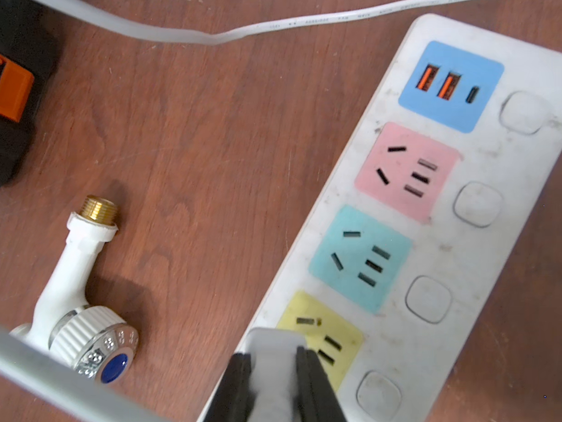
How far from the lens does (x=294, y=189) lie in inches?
6.96

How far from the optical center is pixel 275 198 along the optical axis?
179mm

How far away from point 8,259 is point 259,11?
245 mm

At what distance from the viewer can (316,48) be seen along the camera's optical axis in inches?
7.42

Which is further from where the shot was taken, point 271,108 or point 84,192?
point 84,192

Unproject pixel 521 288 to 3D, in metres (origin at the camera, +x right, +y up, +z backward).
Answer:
(0.111, -0.033, -0.143)

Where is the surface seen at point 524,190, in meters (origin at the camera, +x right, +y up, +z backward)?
(0.097, 0.008, -0.122)

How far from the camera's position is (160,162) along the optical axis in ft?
0.67

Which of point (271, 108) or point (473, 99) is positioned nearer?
point (473, 99)

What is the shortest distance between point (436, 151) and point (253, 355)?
4.20 inches

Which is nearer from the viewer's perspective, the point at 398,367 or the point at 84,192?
the point at 398,367

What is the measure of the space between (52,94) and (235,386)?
0.882ft

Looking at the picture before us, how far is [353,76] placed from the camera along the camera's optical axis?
0.588 ft

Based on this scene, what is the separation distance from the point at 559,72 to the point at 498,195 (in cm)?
5.5

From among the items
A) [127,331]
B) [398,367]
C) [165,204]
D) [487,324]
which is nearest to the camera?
[398,367]

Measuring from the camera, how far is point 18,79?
0.716 feet

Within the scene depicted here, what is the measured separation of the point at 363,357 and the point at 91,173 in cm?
20.8

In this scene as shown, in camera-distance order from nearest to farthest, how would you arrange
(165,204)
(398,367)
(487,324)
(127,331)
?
(398,367), (487,324), (127,331), (165,204)

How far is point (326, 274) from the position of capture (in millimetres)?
136

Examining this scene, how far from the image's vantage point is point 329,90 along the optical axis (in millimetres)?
182

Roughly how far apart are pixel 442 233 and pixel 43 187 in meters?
0.26

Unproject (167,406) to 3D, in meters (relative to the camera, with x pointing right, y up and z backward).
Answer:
(-0.064, -0.102, -0.177)

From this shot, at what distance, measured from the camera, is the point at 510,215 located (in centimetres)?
12.2
